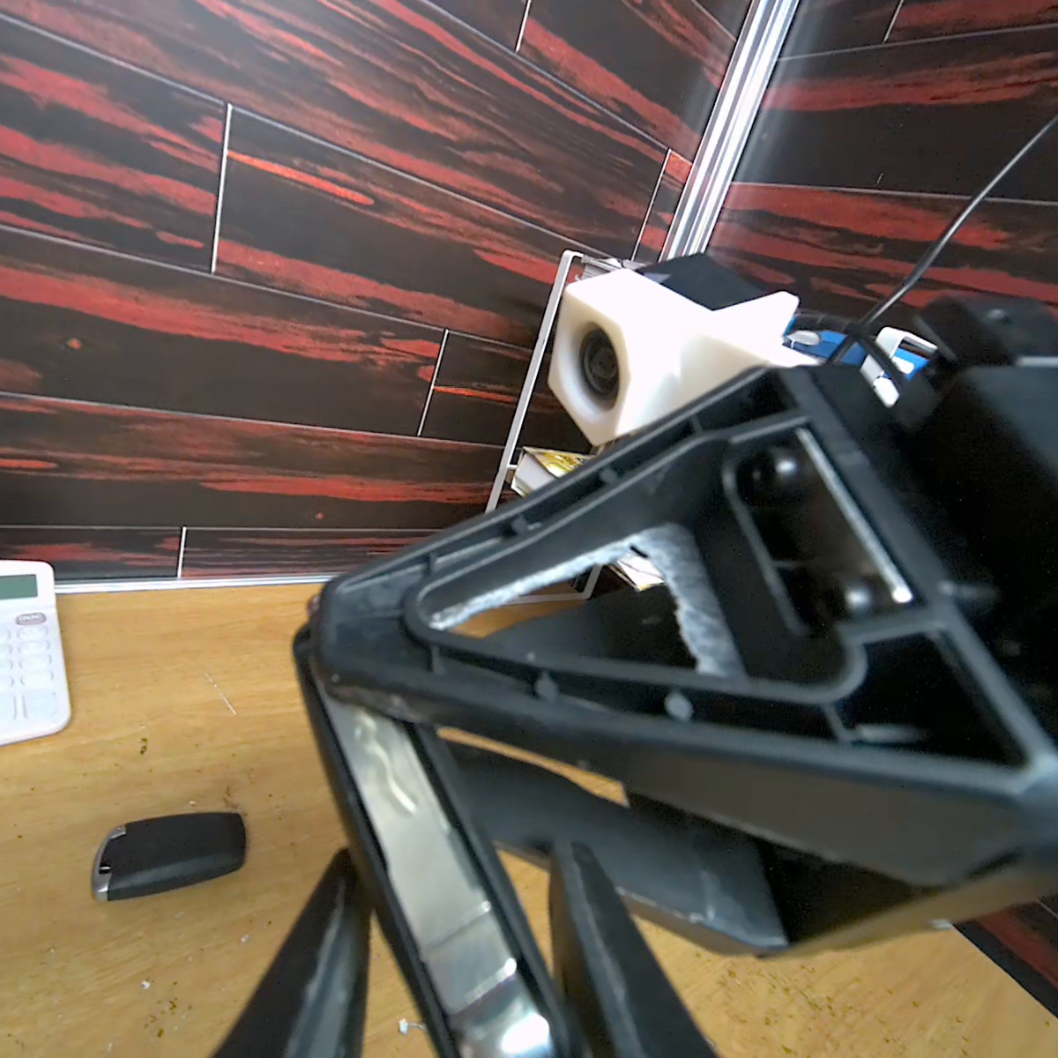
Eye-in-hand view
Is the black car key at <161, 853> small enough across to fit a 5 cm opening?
yes
